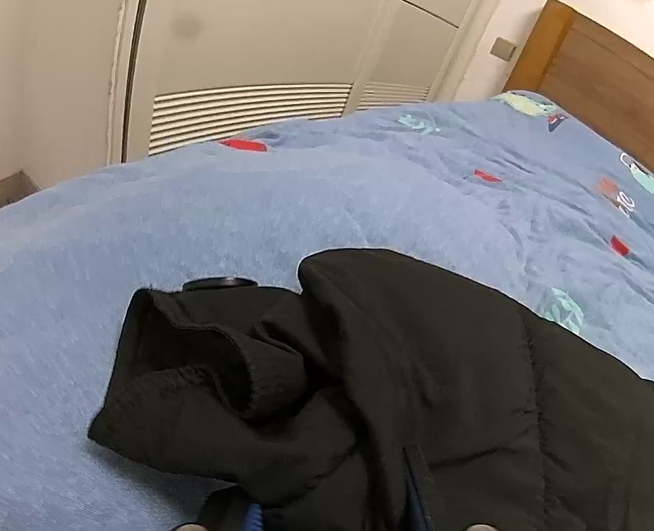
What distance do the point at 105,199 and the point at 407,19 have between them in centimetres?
121.1

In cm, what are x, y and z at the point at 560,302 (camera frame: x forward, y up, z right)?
(31.2, -2.4, 19.6)

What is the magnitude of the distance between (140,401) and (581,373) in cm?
18.9

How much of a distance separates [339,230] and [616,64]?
1577 millimetres

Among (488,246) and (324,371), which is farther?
(488,246)

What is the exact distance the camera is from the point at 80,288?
167 millimetres

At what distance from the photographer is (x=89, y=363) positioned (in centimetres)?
13.6

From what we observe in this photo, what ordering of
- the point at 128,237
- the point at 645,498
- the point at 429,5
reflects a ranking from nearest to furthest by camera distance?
the point at 645,498, the point at 128,237, the point at 429,5

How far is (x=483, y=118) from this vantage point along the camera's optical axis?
812 mm

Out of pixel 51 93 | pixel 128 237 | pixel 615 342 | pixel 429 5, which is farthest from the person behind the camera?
pixel 429 5

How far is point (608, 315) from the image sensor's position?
13.48 inches

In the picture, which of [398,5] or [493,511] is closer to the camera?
[493,511]

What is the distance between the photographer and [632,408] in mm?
167

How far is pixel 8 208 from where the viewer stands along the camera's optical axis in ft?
0.816

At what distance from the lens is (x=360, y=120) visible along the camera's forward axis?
0.591 meters

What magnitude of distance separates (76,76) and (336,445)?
32.13 inches

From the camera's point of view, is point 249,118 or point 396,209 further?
point 249,118

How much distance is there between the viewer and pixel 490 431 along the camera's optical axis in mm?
128

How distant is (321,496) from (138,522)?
57 millimetres

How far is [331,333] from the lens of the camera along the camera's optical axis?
12.1cm

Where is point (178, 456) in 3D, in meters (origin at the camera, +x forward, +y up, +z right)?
(0.093, -0.047, -0.038)

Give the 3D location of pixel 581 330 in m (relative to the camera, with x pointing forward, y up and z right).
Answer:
(0.301, -0.045, 0.214)

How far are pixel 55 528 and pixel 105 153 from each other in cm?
69.2
